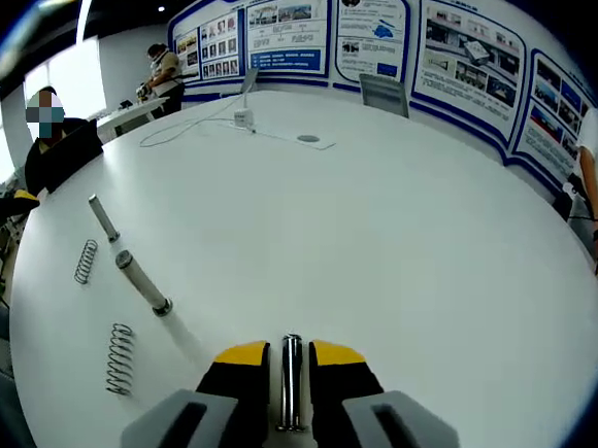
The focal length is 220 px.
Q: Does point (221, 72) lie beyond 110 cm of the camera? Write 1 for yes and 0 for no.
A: 1
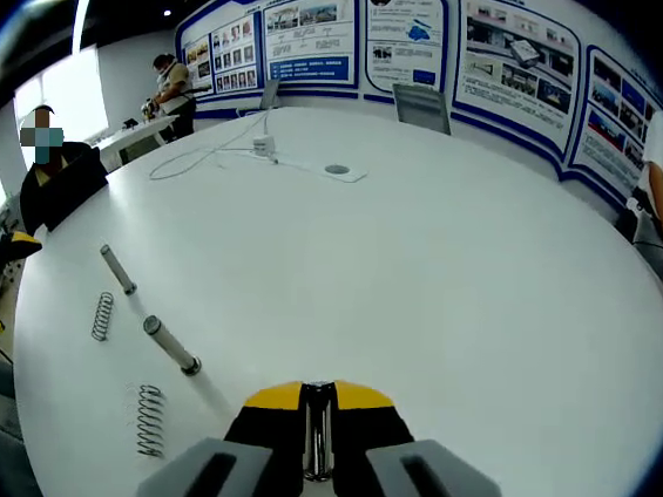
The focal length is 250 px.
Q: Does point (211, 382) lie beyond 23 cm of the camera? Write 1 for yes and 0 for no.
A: 0
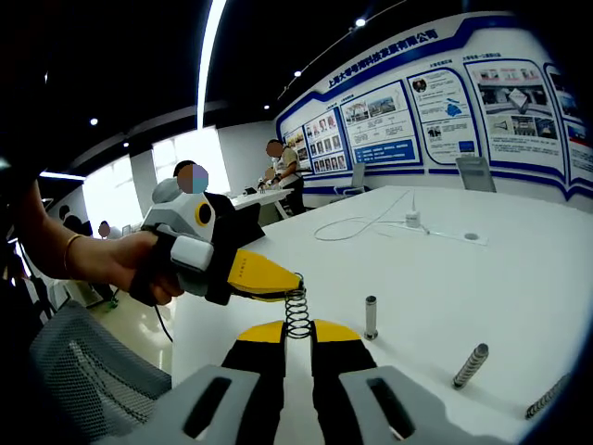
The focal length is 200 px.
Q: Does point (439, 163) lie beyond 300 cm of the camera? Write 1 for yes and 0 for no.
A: 0
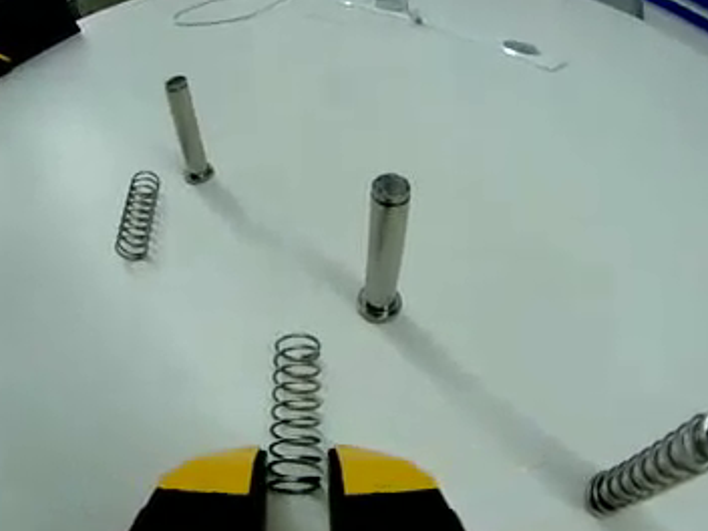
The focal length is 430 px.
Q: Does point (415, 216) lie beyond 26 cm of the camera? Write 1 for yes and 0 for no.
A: 0
